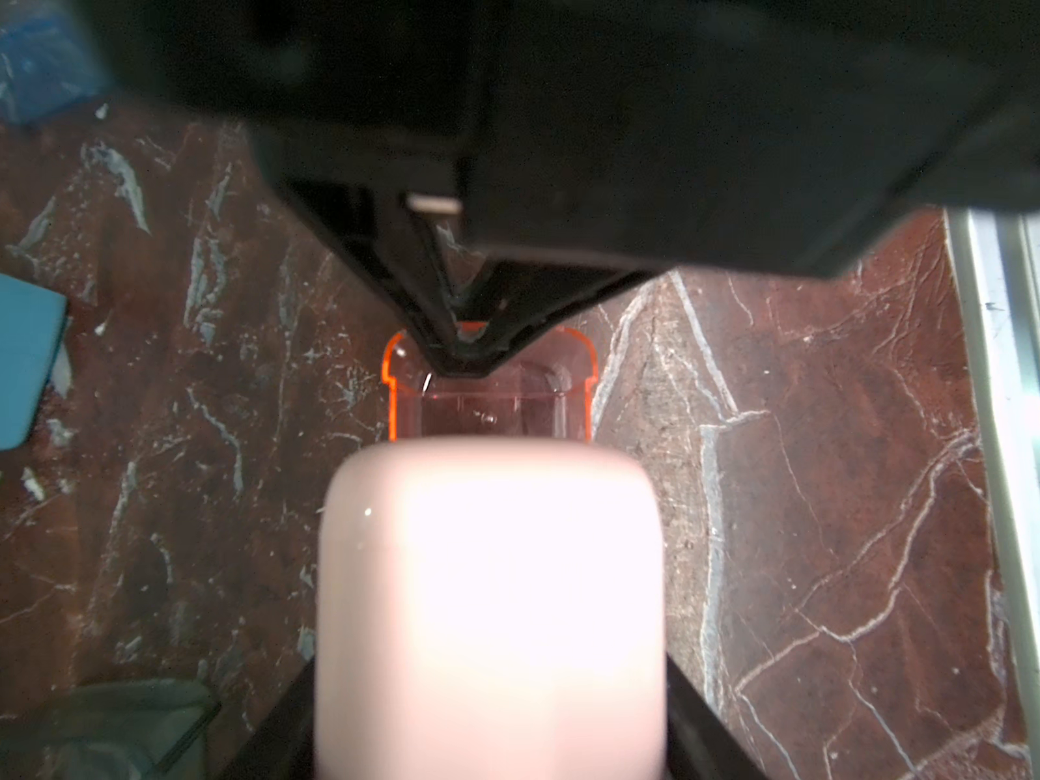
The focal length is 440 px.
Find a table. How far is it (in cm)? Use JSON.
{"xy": [811, 473], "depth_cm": 14.2}
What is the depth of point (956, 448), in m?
0.142
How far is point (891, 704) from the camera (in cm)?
13.4
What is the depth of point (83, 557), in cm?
14.0
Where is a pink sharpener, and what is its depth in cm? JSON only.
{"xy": [493, 595], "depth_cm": 6.1}
